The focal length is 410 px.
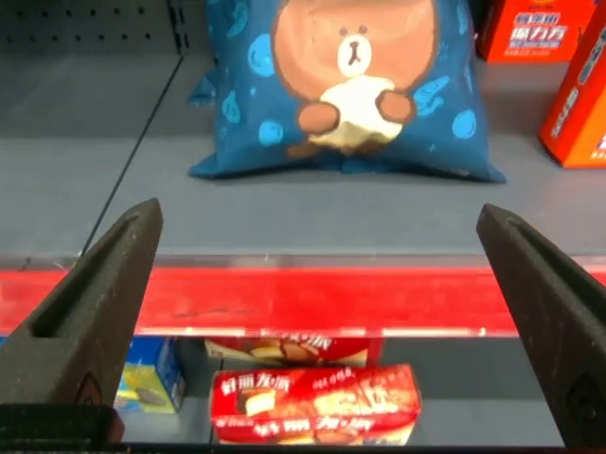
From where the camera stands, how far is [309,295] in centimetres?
23.2

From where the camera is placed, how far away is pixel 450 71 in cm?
23.0

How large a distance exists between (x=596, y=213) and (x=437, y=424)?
42.6cm

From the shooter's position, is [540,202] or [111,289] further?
[540,202]

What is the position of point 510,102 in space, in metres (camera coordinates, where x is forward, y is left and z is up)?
(0.360, -0.179, 0.107)

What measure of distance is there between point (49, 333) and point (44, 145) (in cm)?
28.6

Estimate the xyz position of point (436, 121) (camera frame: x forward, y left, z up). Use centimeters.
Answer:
(23.7, -7.6, 6.0)

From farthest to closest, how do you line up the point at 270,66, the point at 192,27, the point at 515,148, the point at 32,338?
the point at 192,27 > the point at 515,148 > the point at 270,66 > the point at 32,338

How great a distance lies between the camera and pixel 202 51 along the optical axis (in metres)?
0.429

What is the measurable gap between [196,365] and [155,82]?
41.2 centimetres

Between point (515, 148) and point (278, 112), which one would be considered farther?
point (515, 148)

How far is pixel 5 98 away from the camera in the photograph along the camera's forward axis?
0.361 m

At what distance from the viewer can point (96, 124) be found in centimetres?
32.9

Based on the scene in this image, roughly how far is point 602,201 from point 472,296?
117mm

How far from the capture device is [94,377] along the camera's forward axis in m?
0.079

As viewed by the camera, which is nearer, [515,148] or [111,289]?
[111,289]

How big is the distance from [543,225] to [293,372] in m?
0.349

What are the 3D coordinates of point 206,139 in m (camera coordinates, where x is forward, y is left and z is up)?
(0.314, 0.074, 0.067)

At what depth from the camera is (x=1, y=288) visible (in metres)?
0.225

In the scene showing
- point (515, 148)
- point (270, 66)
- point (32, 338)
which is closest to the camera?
point (32, 338)

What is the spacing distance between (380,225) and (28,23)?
42.6 cm

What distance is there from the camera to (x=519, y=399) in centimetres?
59.9

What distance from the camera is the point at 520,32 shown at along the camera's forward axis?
401mm
